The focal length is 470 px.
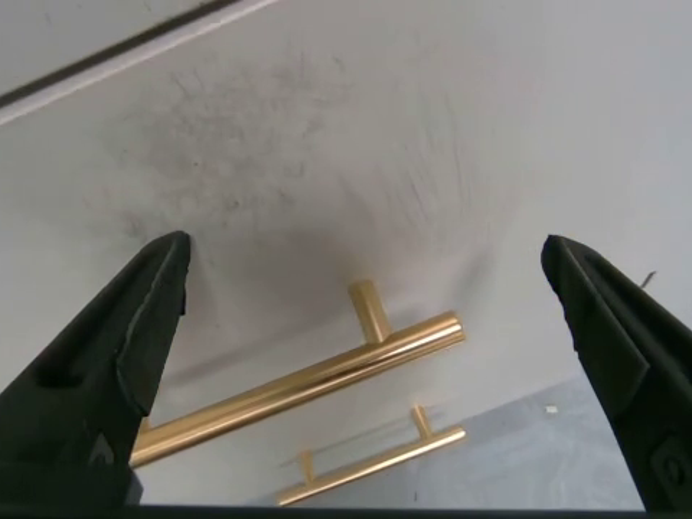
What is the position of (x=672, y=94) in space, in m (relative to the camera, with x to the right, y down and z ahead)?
(0.129, -0.065, 0.189)

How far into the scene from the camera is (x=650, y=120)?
0.644 feet

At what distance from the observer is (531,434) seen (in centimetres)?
56.7

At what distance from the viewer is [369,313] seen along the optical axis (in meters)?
0.21

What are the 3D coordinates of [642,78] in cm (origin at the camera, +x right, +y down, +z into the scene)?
(11.0, -6.7, 17.6)

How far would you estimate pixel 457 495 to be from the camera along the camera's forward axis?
555mm

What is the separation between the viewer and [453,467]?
0.57 metres

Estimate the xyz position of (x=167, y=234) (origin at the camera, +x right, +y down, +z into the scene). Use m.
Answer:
(-0.054, -0.008, 0.142)

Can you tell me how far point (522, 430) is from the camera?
1.877 ft

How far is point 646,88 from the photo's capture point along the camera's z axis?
0.593ft

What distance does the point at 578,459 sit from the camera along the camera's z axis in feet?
1.77

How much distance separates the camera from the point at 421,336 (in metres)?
0.20
